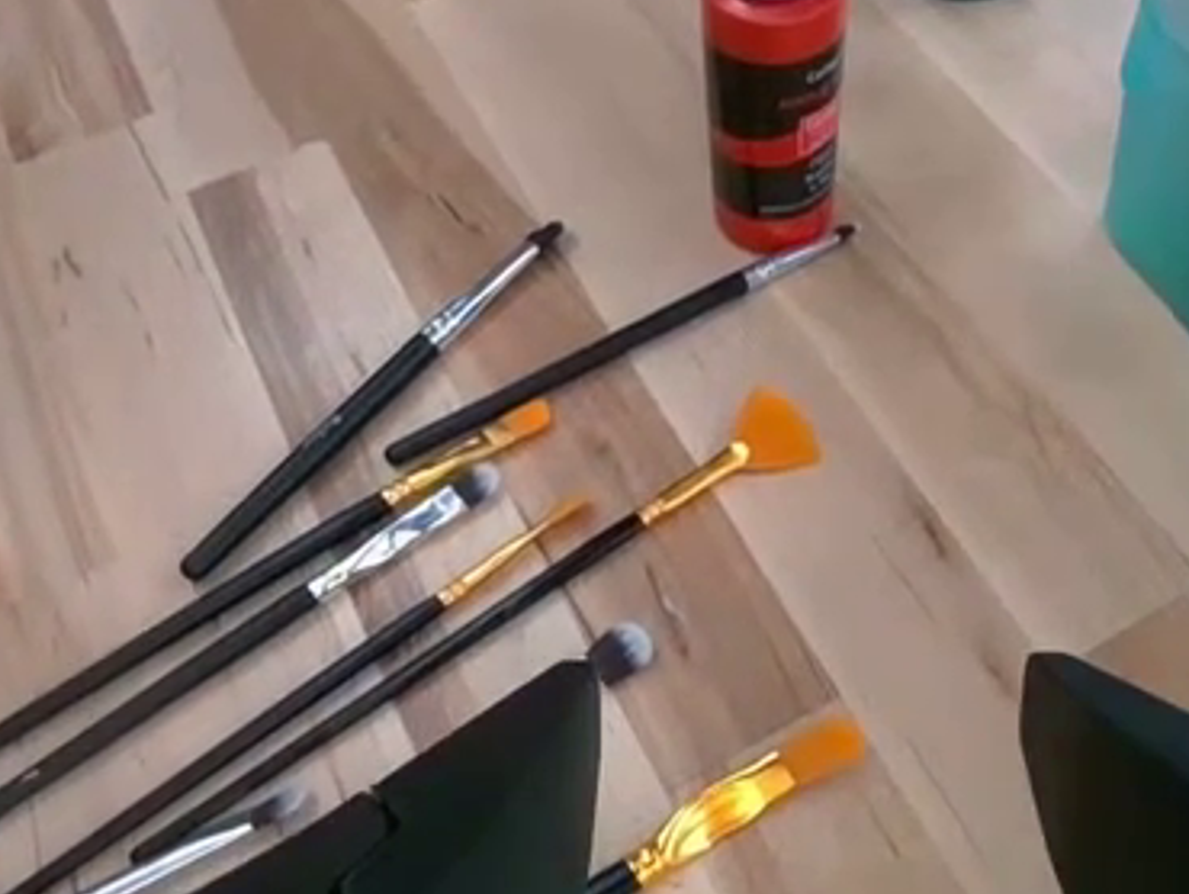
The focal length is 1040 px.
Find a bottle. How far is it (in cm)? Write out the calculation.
Position in the image: (750, 59)
Edge pixels: (708, 94), (837, 94)
Size in the image = 837 − 708 = 129 px
Physical size ≈ 3.1 cm
Distance = focal length × physical size / size in the image = 1040 × 3.1 / 129 = 25.0 cm
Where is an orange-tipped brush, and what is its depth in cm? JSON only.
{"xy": [827, 750], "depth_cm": 21.8}
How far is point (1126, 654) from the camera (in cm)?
23.3
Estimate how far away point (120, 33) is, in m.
0.35
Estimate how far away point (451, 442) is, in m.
0.26
